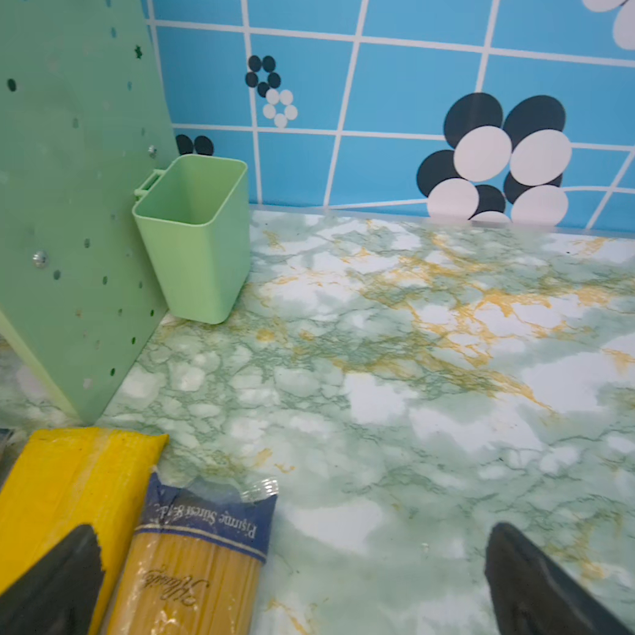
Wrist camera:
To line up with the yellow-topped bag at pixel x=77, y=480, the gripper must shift left.
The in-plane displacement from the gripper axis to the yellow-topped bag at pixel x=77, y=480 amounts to 12.3 centimeters left and 10.5 centimeters down.
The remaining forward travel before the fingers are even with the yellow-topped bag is 11.2 centimeters.
